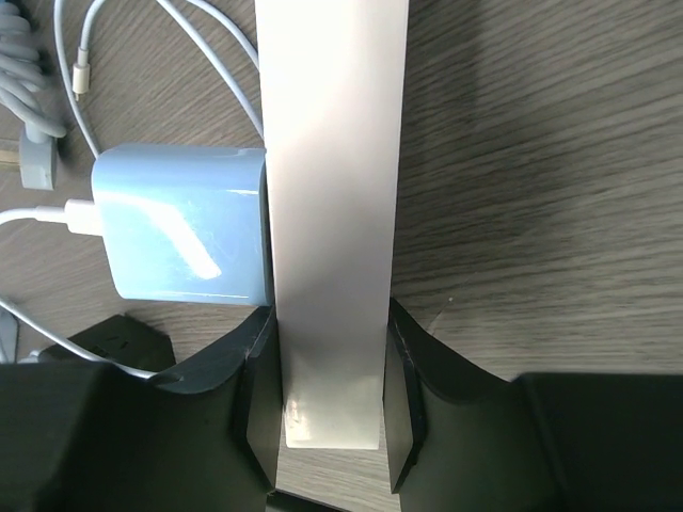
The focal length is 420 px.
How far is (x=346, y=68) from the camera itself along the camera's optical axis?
0.281 ft

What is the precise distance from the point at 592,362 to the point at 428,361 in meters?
0.074

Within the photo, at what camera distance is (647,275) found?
112 mm

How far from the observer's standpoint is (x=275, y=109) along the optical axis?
0.089 meters

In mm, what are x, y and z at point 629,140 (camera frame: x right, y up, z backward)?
(72, 29, -104)

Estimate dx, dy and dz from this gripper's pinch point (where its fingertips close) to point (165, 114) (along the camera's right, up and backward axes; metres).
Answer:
(-0.082, 0.086, -0.050)

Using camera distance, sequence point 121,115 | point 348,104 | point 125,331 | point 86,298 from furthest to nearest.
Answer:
point 86,298 → point 125,331 → point 121,115 → point 348,104

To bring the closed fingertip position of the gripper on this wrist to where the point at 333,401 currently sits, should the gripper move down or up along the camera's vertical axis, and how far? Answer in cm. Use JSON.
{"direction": "down", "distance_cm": 2.6}

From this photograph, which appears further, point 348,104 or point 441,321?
point 441,321

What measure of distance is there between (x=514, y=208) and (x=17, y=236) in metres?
0.429

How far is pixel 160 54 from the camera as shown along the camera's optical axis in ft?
0.612

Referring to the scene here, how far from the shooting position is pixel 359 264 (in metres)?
0.105

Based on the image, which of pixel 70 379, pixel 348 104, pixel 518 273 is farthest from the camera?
pixel 518 273

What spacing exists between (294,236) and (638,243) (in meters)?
0.091

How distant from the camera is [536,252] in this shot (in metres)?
0.126

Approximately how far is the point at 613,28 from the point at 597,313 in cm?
7.6

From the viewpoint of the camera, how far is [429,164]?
135 mm

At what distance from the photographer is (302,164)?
94mm

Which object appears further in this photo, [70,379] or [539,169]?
[539,169]

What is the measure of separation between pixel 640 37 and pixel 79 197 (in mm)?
309

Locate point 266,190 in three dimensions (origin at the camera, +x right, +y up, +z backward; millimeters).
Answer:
(-18, 16, -101)

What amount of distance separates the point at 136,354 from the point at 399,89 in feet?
0.800

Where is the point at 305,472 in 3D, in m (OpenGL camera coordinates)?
(-0.022, -0.129, -0.247)

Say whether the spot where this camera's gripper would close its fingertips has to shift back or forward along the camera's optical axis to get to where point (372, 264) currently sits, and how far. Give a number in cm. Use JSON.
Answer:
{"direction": "back", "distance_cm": 4.4}

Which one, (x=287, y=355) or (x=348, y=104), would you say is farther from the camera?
(x=287, y=355)

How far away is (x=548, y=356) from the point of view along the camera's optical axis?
136 mm

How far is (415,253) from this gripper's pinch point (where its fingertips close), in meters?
0.034
